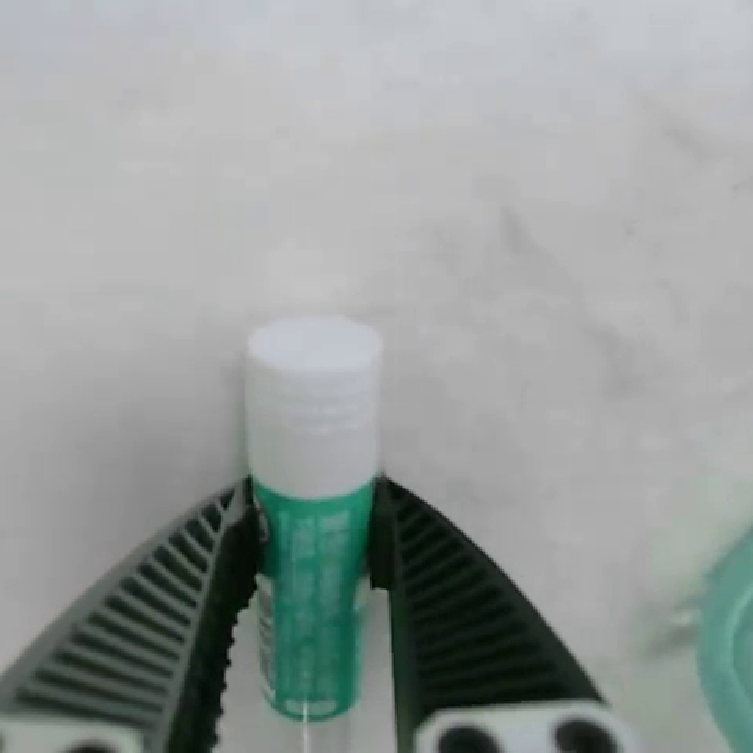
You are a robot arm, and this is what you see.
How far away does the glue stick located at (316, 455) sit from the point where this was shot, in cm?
11.0 cm
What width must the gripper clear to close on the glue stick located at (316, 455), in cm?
1.8 cm
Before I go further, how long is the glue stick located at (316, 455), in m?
0.073 m
